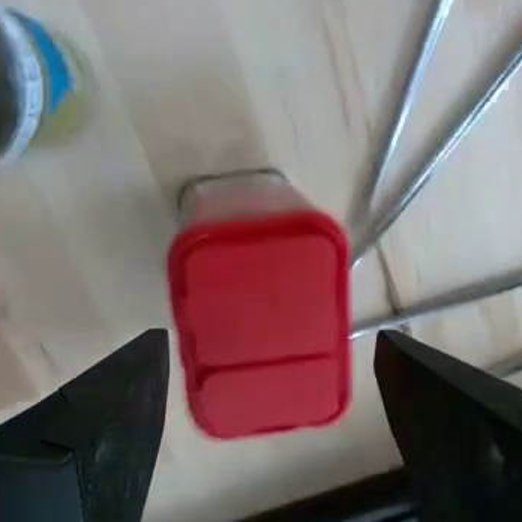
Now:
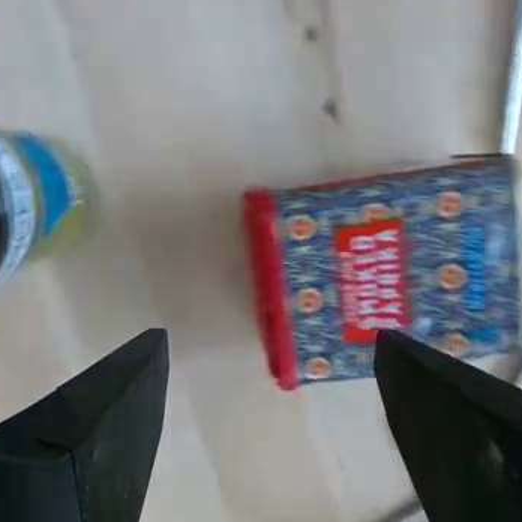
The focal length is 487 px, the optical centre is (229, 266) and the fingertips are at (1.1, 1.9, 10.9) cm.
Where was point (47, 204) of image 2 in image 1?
[51, 83]
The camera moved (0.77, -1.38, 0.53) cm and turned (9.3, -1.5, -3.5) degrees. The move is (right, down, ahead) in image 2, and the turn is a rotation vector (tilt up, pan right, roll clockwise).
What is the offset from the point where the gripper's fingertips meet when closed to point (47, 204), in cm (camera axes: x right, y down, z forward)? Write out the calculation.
In image 1: (51, 83)
Lens distortion: small
Corrected for the turn = (51, 83) rotated by (-9.3, 1.5, 3.5) degrees = (82, 160)
Disparity in y = 160 - 204 = -44 px
Pixels from centre = 160 - 266 = -106 px
Depth = (focal length * move down - pixels from centre * move ahead) / disparity = (487 * (-1.38) - (-106) * 0.53) / (-44) = (-672.06 - (-56.18)) / (-44) = -615.88 / (-44) = 14.0 cm
Right of the camera = (x - centre x) * depth / focal length = (47 - 229) * 14.0 / 487 = -5.2 cm
Down from the camera = (y - centre y) * depth / focal length = (204 - 266) * 14.0 / 487 = -1.8 cm
From the fingertips = (right, down, depth) - fingertips = (-5.2, -1.8, 14.0) - (1.1, 1.9, 10.9) = (-6.3, -3.7, 3.1) cm
Between the fingers? no
